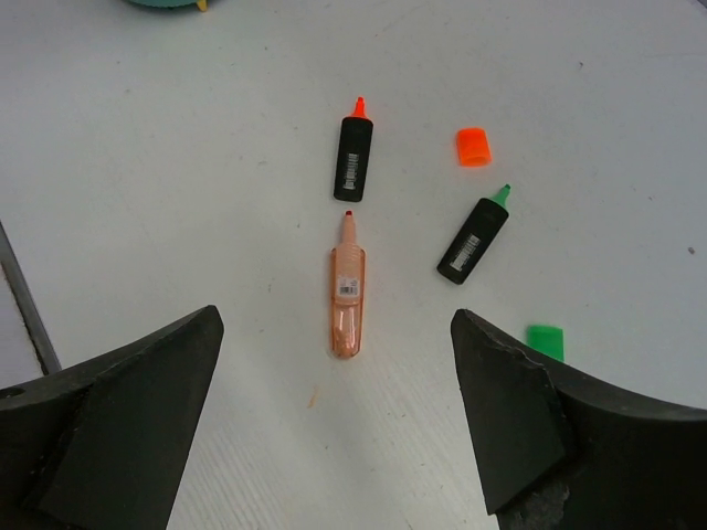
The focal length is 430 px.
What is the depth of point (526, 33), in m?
0.435
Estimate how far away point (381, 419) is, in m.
0.309
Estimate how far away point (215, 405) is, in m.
0.305
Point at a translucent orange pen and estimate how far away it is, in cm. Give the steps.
Position in the image: (347, 256)
Edge pixels: (348, 211), (348, 358)
Apparent span = 358 − 211 = 147 px
Actual span ≈ 11.8 cm
Depth = focal length × actual span / apparent span = 430 × 11.8 / 147 = 34.5 cm
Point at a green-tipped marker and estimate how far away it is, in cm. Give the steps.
Position in the image: (487, 218)
Edge pixels: (465, 223), (491, 240)
Apparent span = √((491 − 465)² + (240 − 223)²) = 31 px
Actual span ≈ 2.4 cm
Depth = focal length × actual span / apparent span = 430 × 2.4 / 31 = 33.3 cm
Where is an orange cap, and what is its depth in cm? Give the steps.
Position in the image: (472, 144)
Edge pixels: (474, 128), (474, 166)
Apparent span = 166 − 128 = 38 px
Actual span ≈ 3.4 cm
Depth = focal length × actual span / apparent span = 430 × 3.4 / 38 = 38.5 cm
